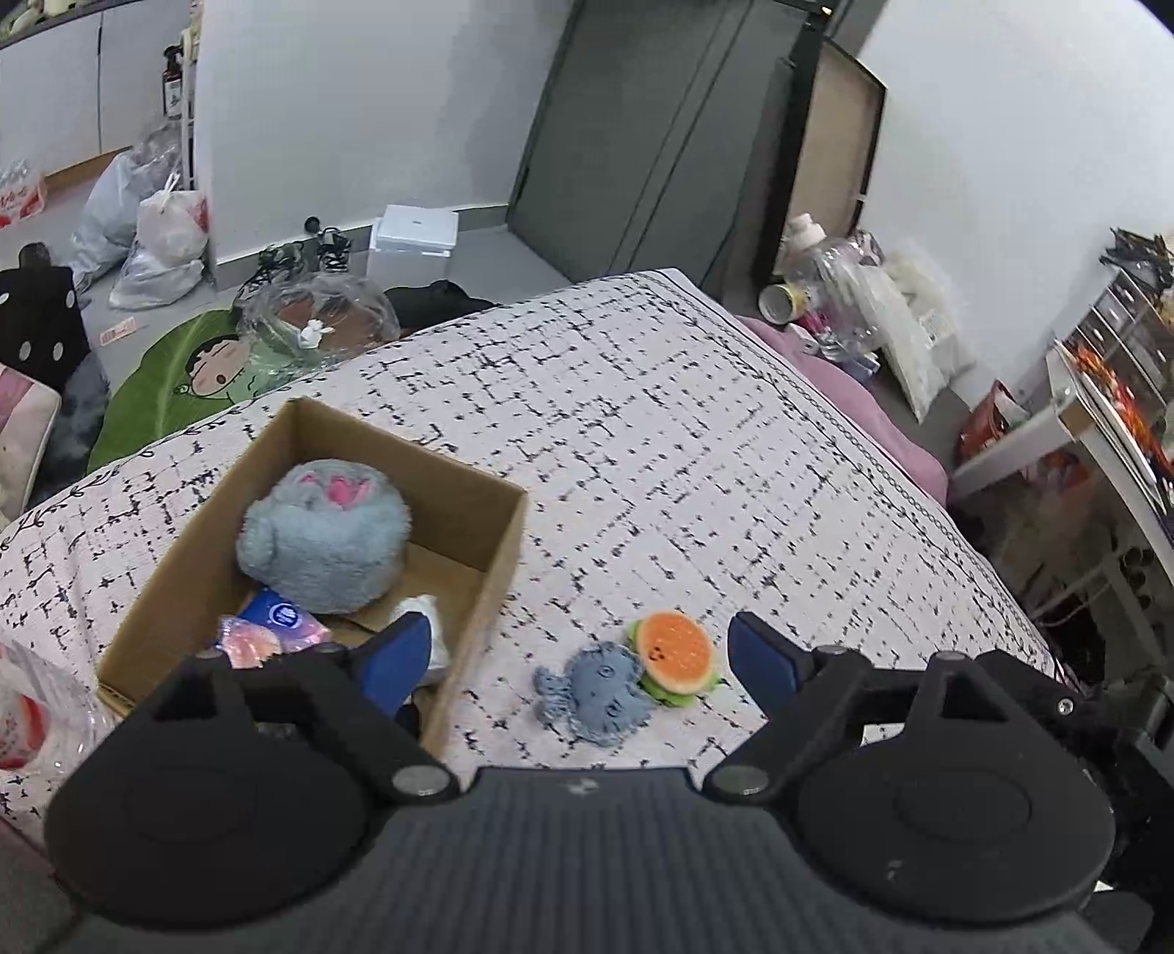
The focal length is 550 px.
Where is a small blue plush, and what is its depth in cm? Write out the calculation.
Pixel: (601, 700)
Edge pixels: (540, 721), (639, 680)
Apparent size = √((639 - 540)² + (721 - 680)²) = 107 px
Actual size ≈ 6.4 cm
Depth = focal length × actual size / apparent size = 550 × 6.4 / 107 = 32.9 cm
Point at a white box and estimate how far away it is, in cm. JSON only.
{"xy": [413, 243], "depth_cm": 112.7}
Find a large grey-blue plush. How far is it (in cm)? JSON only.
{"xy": [328, 534], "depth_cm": 26.5}
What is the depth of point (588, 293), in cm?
57.8
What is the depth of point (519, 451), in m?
0.419
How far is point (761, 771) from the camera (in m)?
0.062
